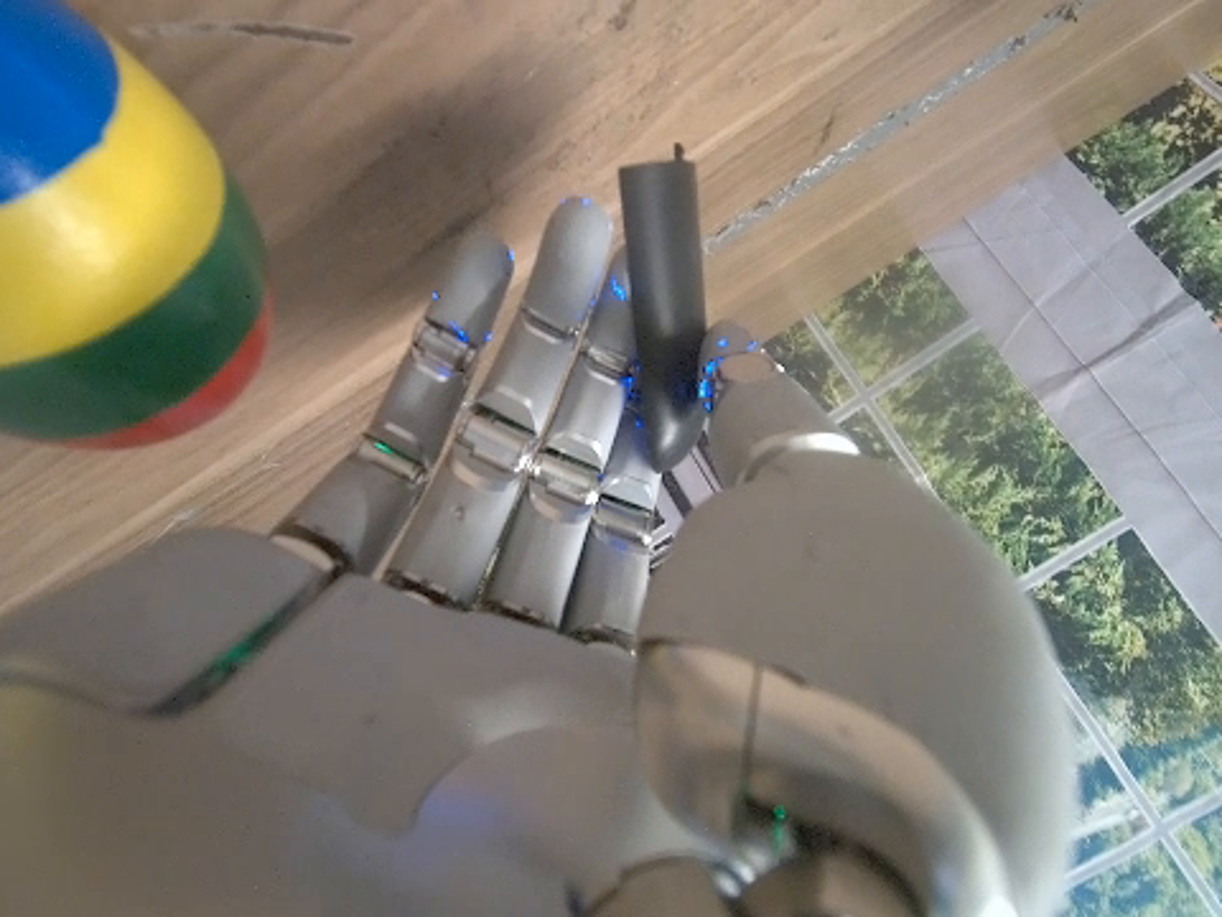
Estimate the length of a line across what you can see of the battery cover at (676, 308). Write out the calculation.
Actual span ≈ 1.6 cm
Endpoints: (632, 312), (703, 307)
Apparent span = √((703 - 632)² + (312 - 307)²) = 71 px
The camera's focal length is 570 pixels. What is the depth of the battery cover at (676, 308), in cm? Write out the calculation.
Depth = focal length · actual span / apparent span = 570 · 1.6 / 71 = 12.8 cm
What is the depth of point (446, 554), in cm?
10.5
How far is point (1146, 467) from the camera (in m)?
0.475
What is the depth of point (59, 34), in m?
0.070
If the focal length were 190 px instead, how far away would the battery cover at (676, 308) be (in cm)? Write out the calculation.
Depth = focal length · actual span / apparent span = 190 · 1.6 / 71 = 4.3 cm
